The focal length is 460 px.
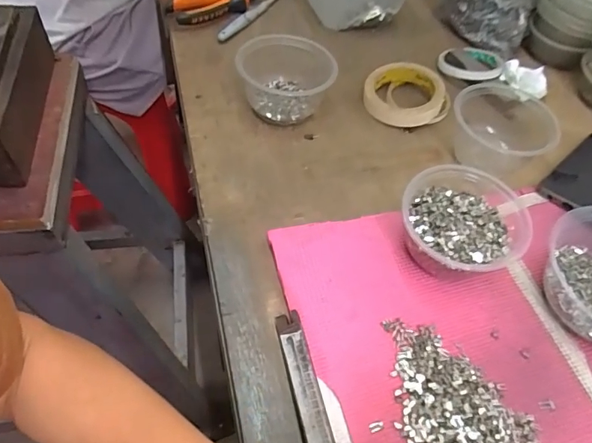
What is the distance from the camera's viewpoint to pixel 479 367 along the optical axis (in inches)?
15.14

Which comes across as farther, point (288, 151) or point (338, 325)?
point (288, 151)

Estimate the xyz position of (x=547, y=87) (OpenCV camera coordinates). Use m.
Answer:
(0.346, -0.185, 0.632)

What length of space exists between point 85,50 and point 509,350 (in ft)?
2.732

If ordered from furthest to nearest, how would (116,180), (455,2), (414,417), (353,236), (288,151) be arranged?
(116,180)
(455,2)
(288,151)
(353,236)
(414,417)

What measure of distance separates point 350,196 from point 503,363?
21.4 centimetres

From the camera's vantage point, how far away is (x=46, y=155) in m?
0.537

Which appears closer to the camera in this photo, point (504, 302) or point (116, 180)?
point (504, 302)

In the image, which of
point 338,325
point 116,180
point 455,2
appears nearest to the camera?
point 338,325

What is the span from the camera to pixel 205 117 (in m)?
0.550

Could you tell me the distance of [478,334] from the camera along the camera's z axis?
40.3cm

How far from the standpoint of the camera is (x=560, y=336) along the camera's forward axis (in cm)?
40.9

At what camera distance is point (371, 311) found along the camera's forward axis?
40.7 centimetres

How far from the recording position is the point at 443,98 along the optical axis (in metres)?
0.567

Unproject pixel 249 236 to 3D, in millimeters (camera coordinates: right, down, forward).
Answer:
(-47, 16, 463)

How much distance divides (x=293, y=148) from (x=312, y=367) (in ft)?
0.843

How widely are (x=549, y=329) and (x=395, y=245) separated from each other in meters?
0.154

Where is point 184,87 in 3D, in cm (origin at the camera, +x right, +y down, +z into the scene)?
(-13.7, -16.5, 56.5)

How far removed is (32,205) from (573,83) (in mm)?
722

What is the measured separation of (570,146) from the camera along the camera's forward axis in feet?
1.835

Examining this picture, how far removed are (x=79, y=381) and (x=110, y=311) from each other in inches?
13.61

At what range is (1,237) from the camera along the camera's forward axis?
1.643 feet

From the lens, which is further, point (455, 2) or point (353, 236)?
point (455, 2)
